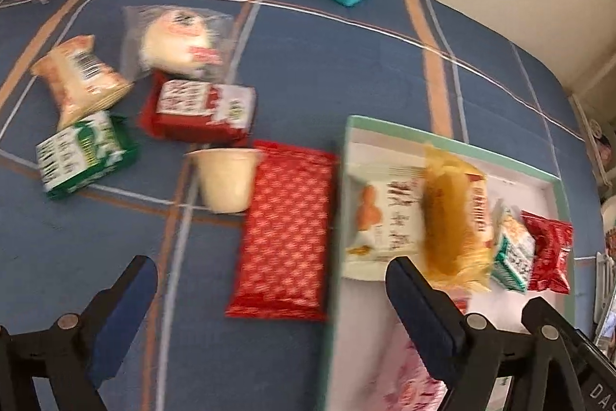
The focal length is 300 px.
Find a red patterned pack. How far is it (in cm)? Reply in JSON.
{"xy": [286, 227], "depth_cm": 18.5}
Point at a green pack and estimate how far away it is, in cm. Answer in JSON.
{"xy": [86, 154], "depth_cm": 17.0}
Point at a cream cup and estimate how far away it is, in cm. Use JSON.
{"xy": [225, 178], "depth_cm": 17.4}
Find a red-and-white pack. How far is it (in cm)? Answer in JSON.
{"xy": [197, 109], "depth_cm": 19.5}
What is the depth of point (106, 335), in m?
0.064
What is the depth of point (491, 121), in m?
0.267
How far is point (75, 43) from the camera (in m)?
0.192
